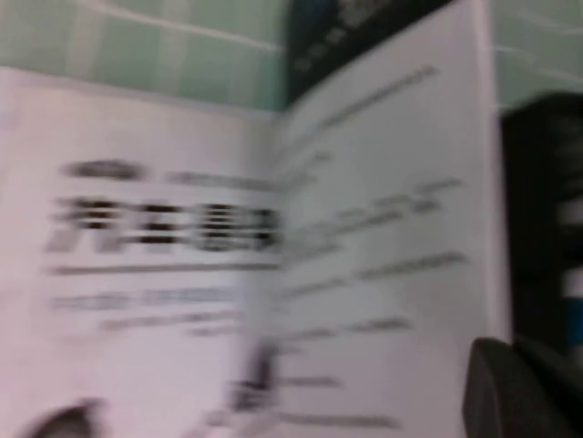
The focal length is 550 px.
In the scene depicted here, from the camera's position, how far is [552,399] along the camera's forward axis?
0.09m

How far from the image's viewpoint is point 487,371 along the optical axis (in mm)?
98

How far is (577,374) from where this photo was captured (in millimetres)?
96

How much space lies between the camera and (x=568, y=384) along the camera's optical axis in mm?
92

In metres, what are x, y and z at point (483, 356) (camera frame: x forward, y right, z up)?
(0.105, 0.038, -0.025)

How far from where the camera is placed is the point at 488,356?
10.4cm

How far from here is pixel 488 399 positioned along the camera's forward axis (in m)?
0.10

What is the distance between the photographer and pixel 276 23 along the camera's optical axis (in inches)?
11.10

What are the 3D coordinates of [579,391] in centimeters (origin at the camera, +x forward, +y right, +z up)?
(8.9, 4.8, -2.7)

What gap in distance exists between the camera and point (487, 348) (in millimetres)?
108

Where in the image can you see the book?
[391, 229]
